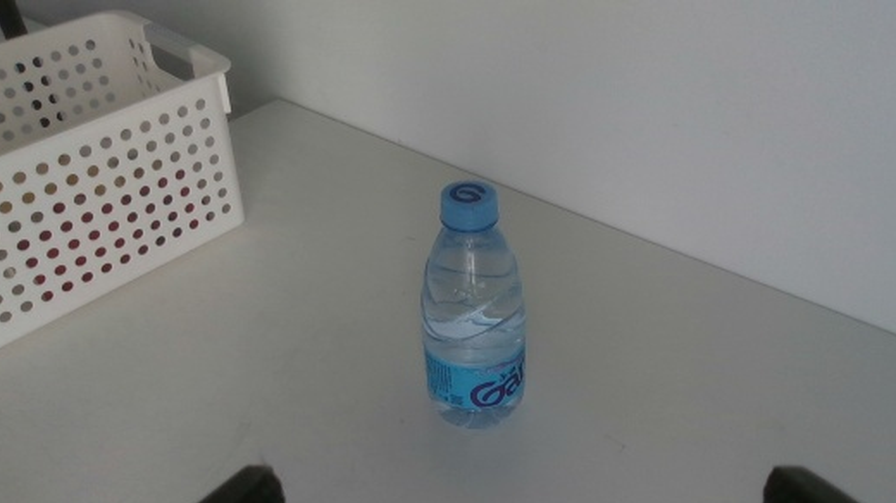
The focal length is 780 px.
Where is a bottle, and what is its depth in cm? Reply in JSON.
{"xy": [479, 310], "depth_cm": 44.1}
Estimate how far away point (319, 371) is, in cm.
55.7
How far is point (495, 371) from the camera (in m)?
0.47
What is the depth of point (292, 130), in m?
0.83
